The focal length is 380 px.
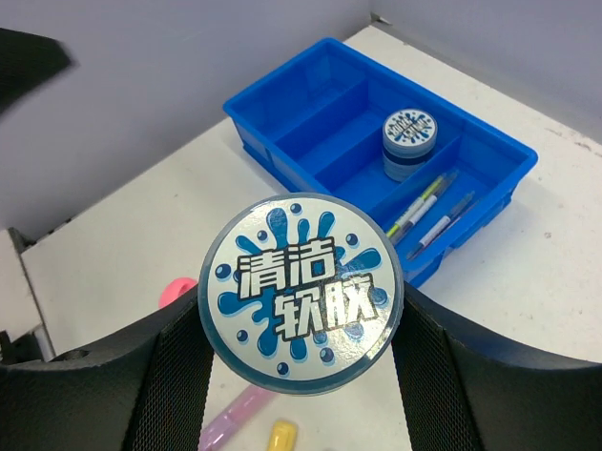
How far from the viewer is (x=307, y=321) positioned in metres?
0.106

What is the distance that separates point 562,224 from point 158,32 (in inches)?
22.78

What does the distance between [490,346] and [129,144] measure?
2.071 feet

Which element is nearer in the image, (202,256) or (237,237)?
(237,237)

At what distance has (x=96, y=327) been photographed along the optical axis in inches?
18.29

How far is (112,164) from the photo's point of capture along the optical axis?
1.981ft

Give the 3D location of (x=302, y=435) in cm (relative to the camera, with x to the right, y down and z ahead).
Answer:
(0.2, 20.6, 36.2)

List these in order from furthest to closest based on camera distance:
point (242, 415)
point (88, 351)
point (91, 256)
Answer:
point (91, 256) > point (242, 415) > point (88, 351)

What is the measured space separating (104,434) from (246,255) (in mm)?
62

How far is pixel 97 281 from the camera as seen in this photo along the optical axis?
0.500 m

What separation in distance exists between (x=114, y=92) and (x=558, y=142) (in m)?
0.617

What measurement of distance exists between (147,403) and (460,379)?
0.065 meters

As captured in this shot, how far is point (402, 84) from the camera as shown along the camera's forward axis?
1.559ft

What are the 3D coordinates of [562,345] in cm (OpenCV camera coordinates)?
(26.0, 12.0, 36.3)

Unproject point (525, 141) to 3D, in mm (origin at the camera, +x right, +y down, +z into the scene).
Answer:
(303, -114, 500)

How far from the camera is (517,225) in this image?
0.438m

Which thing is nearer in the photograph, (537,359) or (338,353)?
(537,359)

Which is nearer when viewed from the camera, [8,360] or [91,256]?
[8,360]

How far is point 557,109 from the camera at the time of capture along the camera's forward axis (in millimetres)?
528

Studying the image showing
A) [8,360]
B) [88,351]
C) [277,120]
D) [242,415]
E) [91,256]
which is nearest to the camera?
[88,351]

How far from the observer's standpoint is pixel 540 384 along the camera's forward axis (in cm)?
4.8

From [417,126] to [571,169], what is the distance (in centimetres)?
21.2

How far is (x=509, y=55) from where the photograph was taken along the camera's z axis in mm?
550
